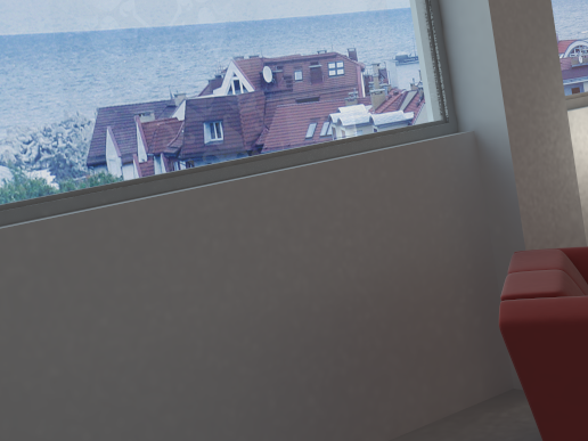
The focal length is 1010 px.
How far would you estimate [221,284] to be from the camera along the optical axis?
3811 mm

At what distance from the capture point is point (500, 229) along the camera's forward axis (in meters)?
4.55

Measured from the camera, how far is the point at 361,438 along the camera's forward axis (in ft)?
13.7

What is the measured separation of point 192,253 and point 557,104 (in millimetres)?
1896

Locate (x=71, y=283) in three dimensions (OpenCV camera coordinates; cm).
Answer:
(-76, 21, 347)

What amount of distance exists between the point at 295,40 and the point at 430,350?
145 centimetres

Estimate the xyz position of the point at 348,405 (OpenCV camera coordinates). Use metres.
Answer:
(0.22, 0.75, 4.15)

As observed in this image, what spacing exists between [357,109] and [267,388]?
4.11 feet

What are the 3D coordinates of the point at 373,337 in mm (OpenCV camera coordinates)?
(329, 487, 4221)

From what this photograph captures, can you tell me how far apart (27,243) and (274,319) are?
3.39ft

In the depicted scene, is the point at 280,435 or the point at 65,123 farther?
the point at 280,435

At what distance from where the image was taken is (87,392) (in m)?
3.51

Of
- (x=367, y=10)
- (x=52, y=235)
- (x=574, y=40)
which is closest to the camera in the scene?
(x=52, y=235)

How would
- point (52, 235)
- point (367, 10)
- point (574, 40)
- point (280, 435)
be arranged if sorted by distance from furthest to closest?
point (574, 40), point (367, 10), point (280, 435), point (52, 235)

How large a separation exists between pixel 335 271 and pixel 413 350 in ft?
1.76

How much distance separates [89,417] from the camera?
3512 millimetres

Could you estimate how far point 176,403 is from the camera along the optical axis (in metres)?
3.70

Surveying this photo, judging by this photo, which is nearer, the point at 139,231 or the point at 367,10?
the point at 139,231

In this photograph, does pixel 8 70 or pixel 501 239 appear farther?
pixel 501 239

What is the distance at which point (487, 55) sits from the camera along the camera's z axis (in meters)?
4.40

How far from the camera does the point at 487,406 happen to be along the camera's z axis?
14.7 feet

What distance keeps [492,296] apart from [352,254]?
0.83 metres

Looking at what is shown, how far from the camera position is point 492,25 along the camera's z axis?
434cm
